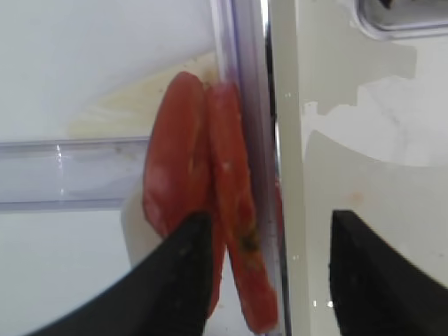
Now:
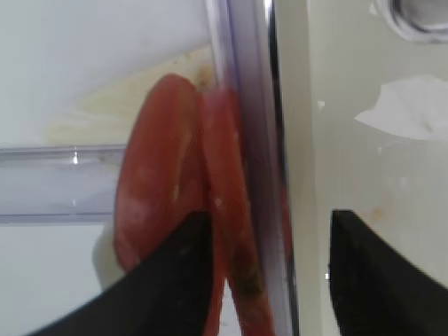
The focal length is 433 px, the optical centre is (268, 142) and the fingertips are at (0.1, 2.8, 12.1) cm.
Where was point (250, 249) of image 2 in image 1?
[249, 206]
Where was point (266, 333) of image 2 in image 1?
[262, 283]
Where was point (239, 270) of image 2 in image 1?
[240, 223]
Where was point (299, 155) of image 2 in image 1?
[289, 146]
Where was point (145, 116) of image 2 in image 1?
[166, 104]
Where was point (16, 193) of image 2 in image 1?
[38, 182]
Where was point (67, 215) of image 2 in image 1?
[86, 202]
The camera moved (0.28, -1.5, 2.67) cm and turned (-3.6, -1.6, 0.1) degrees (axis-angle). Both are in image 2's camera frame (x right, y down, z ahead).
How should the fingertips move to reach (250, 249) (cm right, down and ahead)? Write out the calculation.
Match in image 1: (249, 206)
Lens distortion: small
Corrected for the turn = (249, 206) rotated by (3.6, 1.6, -0.1) degrees = (261, 178)
Disparity in y = 178 - 249 = -71 px
Pixels from centre = 178 - 142 = 36 px
Depth = (focal length * move down - pixels from centre * move ahead) / disparity = (433 * (-1.5) - 36 * 2.67) / (-71) = (-649.5 - 96.12) / (-71) = -745.62 / (-71) = 10.5 cm
Right of the camera = (x - centre x) * depth / focal length = (250 - 268) * 10.5 / 433 = -0.4 cm
Down from the camera = (y - centre y) * depth / focal length = (249 - 142) * 10.5 / 433 = 2.6 cm
Offset = (right, down, depth) - fingertips = (-0.4, 2.6, 10.5) - (0.1, 2.8, 12.1) = (-0.5, -0.2, -1.6) cm
Between the fingers? yes
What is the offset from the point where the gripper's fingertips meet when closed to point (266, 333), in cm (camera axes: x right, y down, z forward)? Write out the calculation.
Match in image 1: (262, 283)
Lens distortion: small
Corrected for the turn = (262, 283) rotated by (3.6, 1.6, -0.1) degrees = (274, 253)
Disparity in y = 253 - 333 = -80 px
Pixels from centre = 253 - 142 = 111 px
Depth = (focal length * move down - pixels from centre * move ahead) / disparity = (433 * (-1.5) - 111 * 2.67) / (-80) = (-649.5 - 296.37) / (-80) = -945.87 / (-80) = 11.8 cm
Right of the camera = (x - centre x) * depth / focal length = (266 - 268) * 11.8 / 433 = -0.1 cm
Down from the camera = (y - centre y) * depth / focal length = (333 - 142) * 11.8 / 433 = 5.2 cm
Offset = (right, down, depth) - fingertips = (-0.1, 5.2, 11.8) - (0.1, 2.8, 12.1) = (-0.2, 2.4, -0.3) cm
Between the fingers? no
